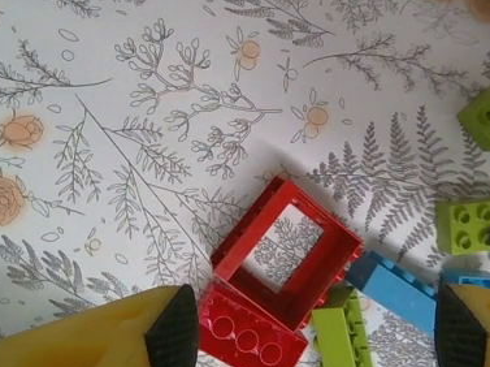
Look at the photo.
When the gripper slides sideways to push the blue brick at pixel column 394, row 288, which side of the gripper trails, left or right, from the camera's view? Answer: left
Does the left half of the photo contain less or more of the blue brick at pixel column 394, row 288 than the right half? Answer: less
